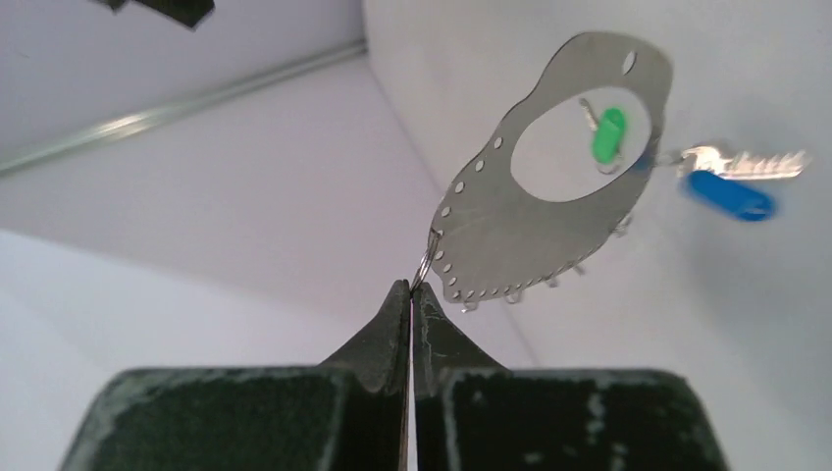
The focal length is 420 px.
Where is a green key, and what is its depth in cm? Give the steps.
Position in the image: (610, 131)
Edges: (599, 161), (618, 109)
Apparent size = √((618 − 599)² + (161 − 109)²) = 55 px
Real size ≈ 4.4 cm
Distance from the camera = focal length × real size ÷ apparent size = 420 × 4.4 ÷ 55 = 33.6 cm
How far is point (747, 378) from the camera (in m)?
0.30
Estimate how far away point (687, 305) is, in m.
0.33
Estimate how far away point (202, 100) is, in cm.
86.7
